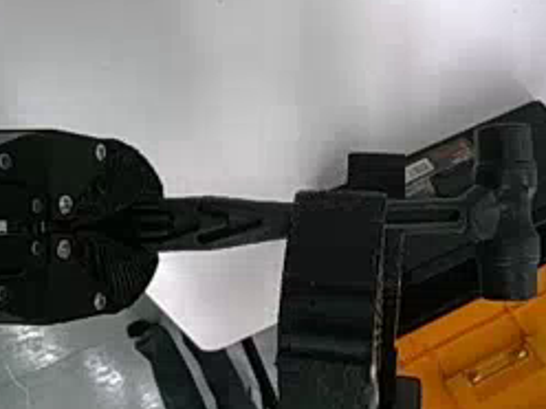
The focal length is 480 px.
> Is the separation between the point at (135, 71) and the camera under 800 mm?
yes
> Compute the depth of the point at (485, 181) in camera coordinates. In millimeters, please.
186 mm
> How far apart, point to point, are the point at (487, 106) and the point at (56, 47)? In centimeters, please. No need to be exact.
44 cm
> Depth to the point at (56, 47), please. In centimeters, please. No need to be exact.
30 cm
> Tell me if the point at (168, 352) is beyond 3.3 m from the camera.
no
